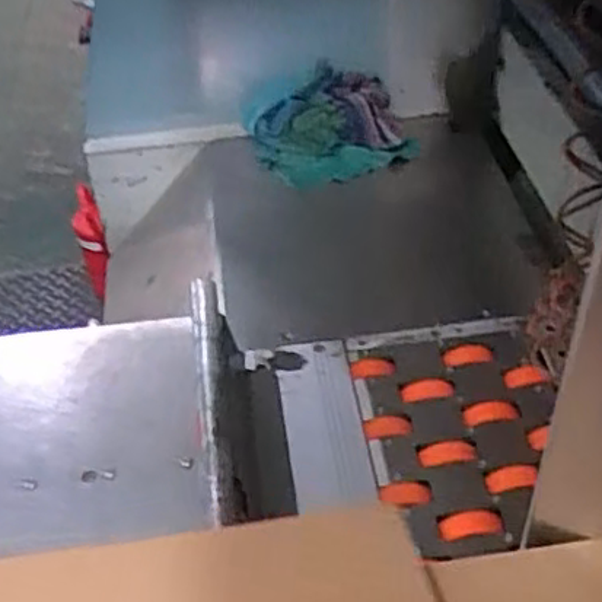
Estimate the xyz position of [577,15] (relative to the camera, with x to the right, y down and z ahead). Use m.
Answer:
(0.343, -0.353, 1.031)

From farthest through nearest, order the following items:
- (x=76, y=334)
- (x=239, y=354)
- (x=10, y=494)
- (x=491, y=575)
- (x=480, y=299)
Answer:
1. (x=480, y=299)
2. (x=239, y=354)
3. (x=76, y=334)
4. (x=10, y=494)
5. (x=491, y=575)

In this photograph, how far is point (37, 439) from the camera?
3.096 ft

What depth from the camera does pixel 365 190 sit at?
4.971ft

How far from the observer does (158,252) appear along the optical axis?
63.31 inches

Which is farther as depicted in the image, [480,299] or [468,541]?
[480,299]

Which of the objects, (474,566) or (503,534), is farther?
(503,534)

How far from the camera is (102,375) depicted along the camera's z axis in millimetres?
1019

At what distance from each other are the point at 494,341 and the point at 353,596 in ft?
1.996

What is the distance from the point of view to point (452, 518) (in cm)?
97.7

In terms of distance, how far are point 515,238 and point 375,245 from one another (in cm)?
25.9

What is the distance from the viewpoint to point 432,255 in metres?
1.539

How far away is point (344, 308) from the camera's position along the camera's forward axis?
161.3 cm

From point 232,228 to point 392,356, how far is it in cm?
53.8

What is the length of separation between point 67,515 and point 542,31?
35.13 inches

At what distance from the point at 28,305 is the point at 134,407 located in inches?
55.52

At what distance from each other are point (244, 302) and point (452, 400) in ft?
1.833

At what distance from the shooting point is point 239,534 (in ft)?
2.360

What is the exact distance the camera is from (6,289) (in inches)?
92.18

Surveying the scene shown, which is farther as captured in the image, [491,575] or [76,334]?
[76,334]

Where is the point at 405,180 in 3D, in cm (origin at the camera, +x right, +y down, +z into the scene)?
(18.6, -21.4, 149.8)

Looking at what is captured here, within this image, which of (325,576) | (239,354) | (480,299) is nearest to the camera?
(325,576)

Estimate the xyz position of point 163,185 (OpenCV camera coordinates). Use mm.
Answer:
(-259, -218, 1616)
